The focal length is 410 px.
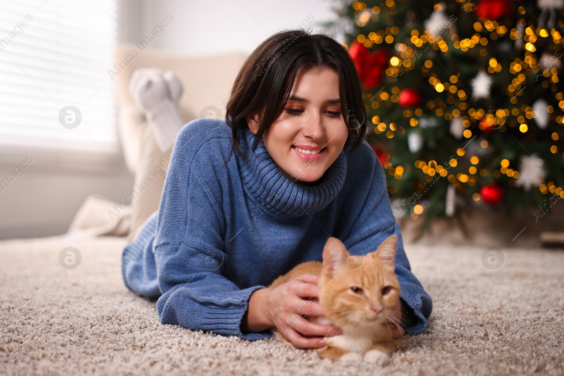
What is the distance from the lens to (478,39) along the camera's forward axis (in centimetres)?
221

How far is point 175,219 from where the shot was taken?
36.9 inches

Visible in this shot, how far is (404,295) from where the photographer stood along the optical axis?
877 mm

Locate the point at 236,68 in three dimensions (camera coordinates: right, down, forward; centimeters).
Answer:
(-25, -65, 223)

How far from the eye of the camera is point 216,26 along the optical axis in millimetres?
3488

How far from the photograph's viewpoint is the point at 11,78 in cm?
271

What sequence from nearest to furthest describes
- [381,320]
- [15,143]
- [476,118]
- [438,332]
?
[381,320]
[438,332]
[476,118]
[15,143]

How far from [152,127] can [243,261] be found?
46.0 inches

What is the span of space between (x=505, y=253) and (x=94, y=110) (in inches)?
123

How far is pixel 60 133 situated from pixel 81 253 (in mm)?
1336

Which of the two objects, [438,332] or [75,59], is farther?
[75,59]

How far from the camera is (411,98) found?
2.26 m

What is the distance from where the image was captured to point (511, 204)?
2246 mm

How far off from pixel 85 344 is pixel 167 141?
1.18m

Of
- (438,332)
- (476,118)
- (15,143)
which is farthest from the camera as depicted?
(15,143)

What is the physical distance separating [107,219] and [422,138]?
2096mm

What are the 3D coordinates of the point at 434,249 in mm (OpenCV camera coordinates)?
(872, 351, 2344)

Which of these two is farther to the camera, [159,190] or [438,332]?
[159,190]

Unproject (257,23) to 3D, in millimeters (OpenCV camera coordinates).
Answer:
(-200, -1324, 3303)

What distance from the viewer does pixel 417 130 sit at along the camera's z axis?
2215mm

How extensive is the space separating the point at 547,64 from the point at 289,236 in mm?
1853

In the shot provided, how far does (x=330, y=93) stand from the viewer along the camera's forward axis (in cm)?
90

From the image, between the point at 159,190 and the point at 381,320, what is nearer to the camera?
the point at 381,320
